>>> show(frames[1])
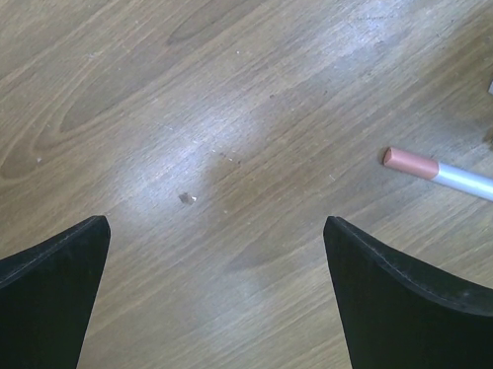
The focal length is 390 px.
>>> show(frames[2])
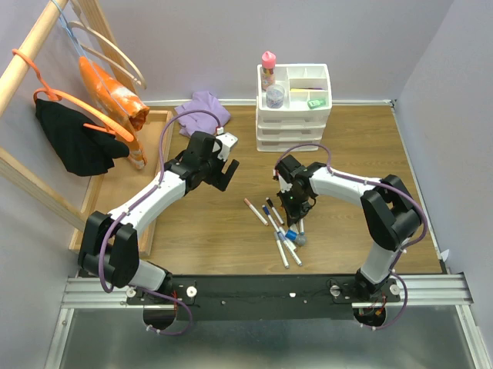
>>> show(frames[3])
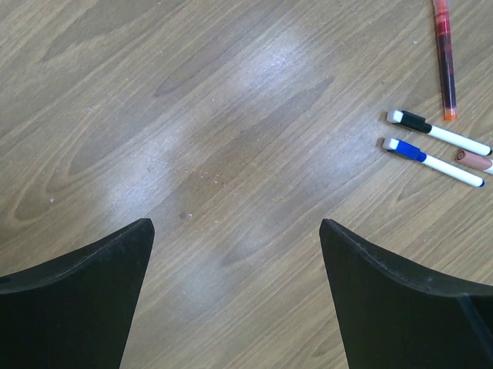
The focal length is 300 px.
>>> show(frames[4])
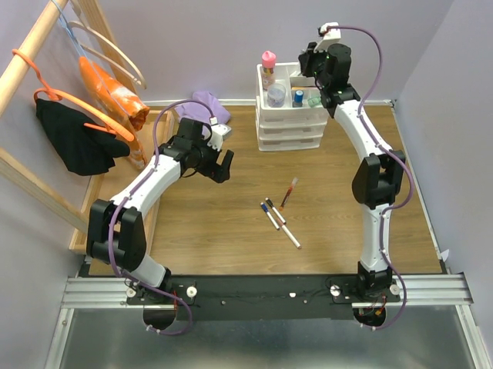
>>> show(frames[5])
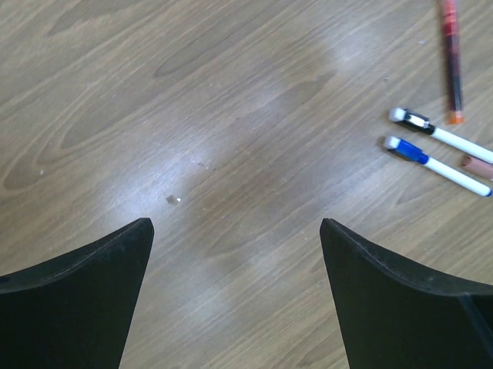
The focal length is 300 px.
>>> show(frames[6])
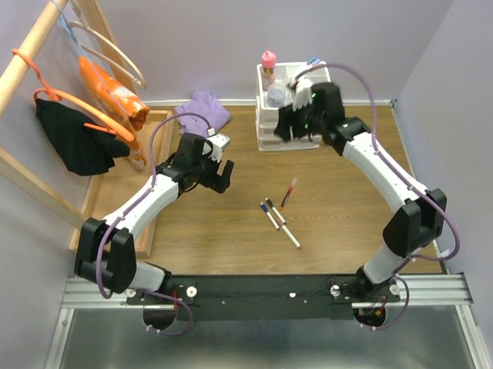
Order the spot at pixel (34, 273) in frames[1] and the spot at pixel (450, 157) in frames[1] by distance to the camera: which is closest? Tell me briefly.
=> That would be the spot at pixel (34, 273) in frames[1].
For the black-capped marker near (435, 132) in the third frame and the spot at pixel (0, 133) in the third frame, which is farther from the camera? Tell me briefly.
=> The black-capped marker near (435, 132) in the third frame is farther.
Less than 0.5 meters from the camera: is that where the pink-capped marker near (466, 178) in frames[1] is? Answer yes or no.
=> yes
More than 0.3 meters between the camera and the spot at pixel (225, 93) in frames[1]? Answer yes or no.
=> no
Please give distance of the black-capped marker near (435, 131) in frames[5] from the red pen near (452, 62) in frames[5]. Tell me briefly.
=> They're about 0.062 meters apart.
